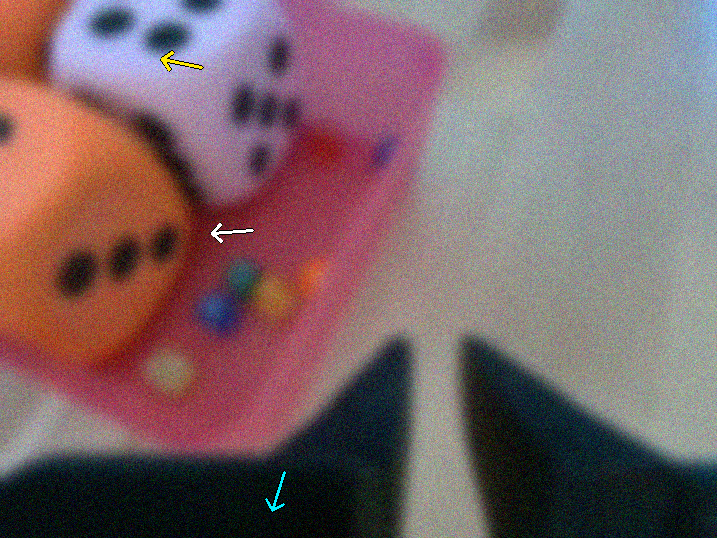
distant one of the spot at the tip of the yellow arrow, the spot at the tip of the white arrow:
the spot at the tip of the white arrow
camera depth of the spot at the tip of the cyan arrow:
4 centimetres
